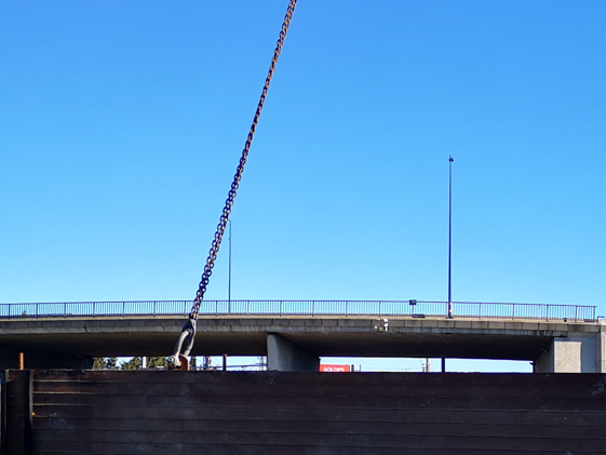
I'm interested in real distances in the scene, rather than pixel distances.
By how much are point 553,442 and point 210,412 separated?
257 cm

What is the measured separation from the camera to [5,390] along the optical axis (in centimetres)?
778

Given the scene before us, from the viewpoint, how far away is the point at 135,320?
51.9 m

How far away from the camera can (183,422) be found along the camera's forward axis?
7347 millimetres

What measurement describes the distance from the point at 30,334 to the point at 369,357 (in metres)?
20.3

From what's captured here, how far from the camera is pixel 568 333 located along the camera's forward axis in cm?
4947

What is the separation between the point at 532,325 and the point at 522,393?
144ft

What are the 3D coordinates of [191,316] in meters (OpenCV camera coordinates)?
(-0.89, 0.72, 7.88)

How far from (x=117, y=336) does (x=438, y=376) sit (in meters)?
48.2

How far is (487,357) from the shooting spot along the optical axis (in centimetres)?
5545

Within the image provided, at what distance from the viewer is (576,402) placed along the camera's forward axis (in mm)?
6647

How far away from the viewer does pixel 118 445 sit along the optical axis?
7.47m

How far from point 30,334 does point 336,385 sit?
5061 cm

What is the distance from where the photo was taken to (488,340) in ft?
167

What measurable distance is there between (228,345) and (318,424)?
4962 cm

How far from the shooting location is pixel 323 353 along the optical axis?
60999 mm

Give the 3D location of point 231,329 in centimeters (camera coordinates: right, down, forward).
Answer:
(-369, 537, 5106)

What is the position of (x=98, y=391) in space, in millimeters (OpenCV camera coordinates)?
(-1571, 1281, 7587)
